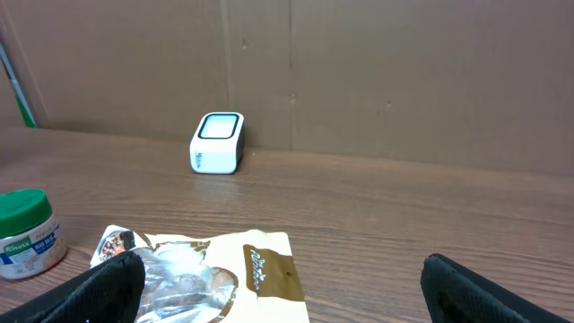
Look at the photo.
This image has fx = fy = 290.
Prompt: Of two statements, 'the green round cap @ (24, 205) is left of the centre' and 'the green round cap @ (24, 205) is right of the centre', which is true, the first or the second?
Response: The first.

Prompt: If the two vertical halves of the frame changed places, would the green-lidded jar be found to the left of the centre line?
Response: No.

